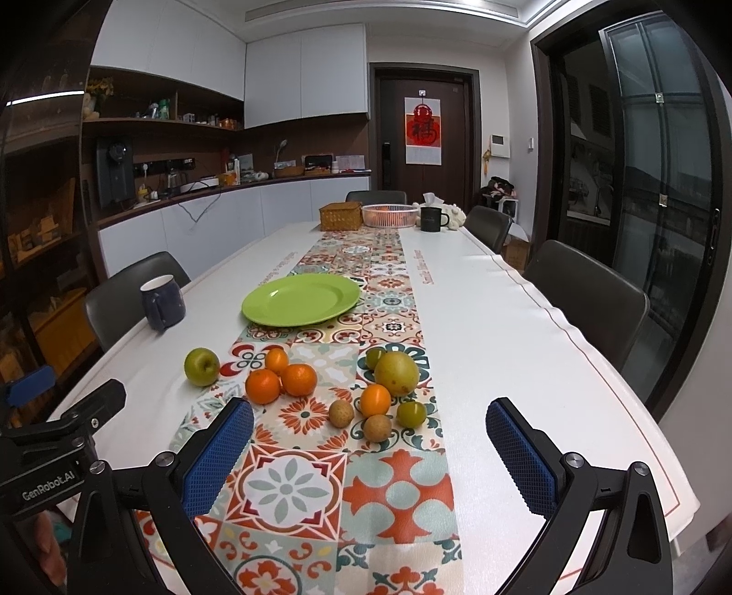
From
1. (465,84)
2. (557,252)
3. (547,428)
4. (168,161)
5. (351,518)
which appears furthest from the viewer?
(465,84)

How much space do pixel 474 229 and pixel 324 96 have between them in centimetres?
164.1

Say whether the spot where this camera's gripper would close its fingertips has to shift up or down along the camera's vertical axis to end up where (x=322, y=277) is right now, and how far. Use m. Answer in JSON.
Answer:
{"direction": "up", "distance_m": 0.117}

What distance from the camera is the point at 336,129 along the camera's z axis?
79.82 inches

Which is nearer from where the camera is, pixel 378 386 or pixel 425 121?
pixel 378 386

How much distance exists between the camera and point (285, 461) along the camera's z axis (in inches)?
9.03

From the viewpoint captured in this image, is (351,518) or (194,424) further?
(194,424)

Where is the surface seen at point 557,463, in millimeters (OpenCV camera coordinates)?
(56, 44, 62)

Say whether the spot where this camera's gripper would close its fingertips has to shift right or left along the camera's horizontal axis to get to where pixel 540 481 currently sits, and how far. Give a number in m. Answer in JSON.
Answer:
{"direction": "right", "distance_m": 0.050}

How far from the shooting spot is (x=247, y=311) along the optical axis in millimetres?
461

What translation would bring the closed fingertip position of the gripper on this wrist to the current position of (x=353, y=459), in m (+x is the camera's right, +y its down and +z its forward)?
(-0.016, 0.095, 0.105)

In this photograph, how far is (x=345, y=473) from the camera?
221mm

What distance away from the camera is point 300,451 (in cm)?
24.2

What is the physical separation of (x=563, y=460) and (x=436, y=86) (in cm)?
290.7

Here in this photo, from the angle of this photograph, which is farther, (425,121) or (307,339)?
(425,121)

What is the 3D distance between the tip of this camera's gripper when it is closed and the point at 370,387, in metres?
0.16

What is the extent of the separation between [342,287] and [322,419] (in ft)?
1.03

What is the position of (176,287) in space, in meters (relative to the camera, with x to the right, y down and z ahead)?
(-0.378, -0.054, 0.457)

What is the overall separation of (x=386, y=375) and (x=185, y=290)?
60.7 centimetres

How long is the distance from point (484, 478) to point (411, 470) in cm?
6.8

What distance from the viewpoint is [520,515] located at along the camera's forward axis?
167mm

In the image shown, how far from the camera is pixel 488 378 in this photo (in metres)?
0.33

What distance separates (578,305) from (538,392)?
27.7 centimetres

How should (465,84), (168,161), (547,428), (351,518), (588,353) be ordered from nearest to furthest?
1. (351,518)
2. (547,428)
3. (588,353)
4. (168,161)
5. (465,84)

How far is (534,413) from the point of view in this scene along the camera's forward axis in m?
0.27

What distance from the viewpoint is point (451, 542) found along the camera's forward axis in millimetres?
157

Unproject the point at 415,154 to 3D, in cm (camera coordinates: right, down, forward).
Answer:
(41.2, -147.8, 227.4)
